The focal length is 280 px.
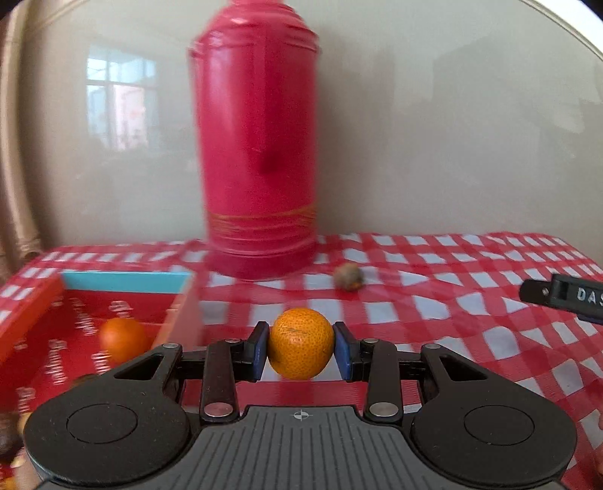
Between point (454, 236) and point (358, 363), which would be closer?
point (358, 363)

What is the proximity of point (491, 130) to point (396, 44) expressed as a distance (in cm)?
22.6

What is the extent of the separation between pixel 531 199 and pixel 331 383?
0.559 meters

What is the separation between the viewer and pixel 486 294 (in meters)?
0.267

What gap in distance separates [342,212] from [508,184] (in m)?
0.343

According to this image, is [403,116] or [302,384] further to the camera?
[403,116]

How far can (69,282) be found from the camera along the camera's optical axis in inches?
8.81

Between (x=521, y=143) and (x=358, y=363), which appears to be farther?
(x=521, y=143)

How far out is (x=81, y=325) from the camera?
0.229 meters

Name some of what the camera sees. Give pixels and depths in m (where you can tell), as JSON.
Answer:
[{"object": "red box", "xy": [34, 302]}, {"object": "orange mandarin", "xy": [300, 341], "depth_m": 0.120}, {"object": "small brownish fruit", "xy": [349, 277], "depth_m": 0.292}, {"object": "red thermos", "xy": [260, 151], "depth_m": 0.252}]

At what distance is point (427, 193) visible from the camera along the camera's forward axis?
435 millimetres

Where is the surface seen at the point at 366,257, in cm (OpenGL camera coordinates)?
(8.7, 0.4, -36.4)

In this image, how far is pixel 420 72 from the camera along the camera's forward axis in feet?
1.135

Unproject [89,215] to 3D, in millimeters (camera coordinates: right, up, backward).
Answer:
(-424, 90, -444)

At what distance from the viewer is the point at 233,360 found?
0.097 meters

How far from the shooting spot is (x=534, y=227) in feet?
1.497

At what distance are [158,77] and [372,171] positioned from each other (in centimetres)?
38.9

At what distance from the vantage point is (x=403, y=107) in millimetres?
375
